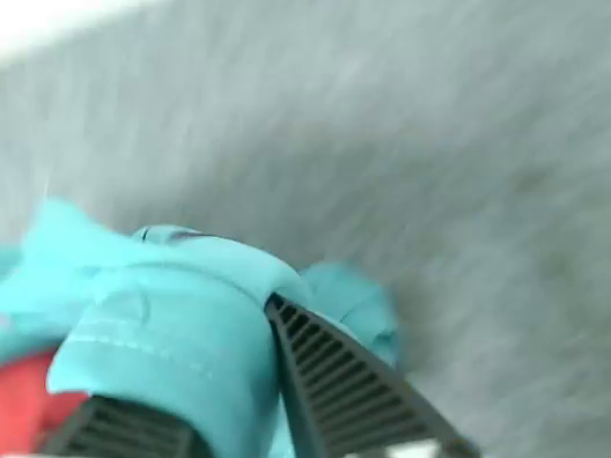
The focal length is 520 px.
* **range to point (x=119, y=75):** 397 millimeters
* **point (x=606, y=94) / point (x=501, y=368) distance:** 166 millimeters
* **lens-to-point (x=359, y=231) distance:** 323 millimeters
